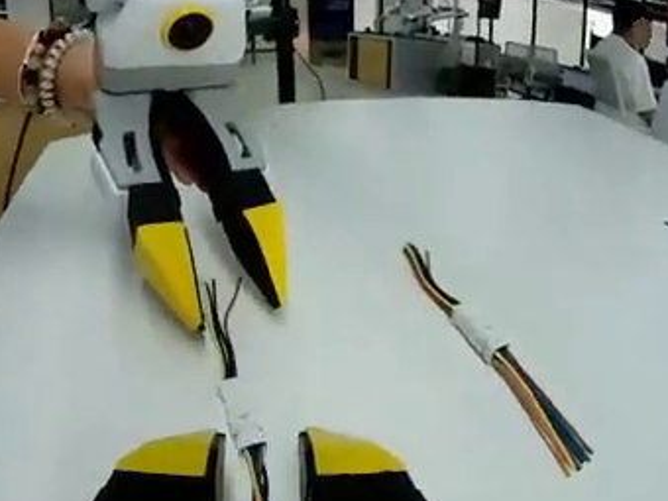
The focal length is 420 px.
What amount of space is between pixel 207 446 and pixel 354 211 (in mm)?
223

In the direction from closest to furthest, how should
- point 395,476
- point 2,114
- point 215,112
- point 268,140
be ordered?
1. point 395,476
2. point 215,112
3. point 268,140
4. point 2,114

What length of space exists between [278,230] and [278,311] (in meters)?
0.039

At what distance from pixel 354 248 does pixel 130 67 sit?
162 mm

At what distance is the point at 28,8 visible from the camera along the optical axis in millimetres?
3714

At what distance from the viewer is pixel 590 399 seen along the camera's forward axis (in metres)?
0.154

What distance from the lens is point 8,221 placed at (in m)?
0.269

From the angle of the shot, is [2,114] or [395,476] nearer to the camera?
[395,476]

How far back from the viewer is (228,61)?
199mm

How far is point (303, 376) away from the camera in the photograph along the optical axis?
0.541 ft

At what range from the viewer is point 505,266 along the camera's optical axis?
245mm

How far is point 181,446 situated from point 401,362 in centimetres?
10.7

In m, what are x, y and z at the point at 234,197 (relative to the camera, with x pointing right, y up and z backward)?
(-0.047, 0.025, -0.192)

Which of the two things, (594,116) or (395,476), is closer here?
(395,476)

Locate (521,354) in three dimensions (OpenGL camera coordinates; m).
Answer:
(0.091, -0.048, -0.180)

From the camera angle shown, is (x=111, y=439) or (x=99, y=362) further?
(x=99, y=362)

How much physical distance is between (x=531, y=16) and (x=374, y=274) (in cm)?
616.1

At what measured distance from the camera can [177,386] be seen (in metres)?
0.153

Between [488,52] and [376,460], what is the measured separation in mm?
5286

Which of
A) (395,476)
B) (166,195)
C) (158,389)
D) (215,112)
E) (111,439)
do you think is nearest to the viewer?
(395,476)

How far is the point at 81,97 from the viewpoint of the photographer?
0.201 metres

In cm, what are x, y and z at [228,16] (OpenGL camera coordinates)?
(-4.7, 11.6, -17.8)

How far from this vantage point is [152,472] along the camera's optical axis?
7.8cm
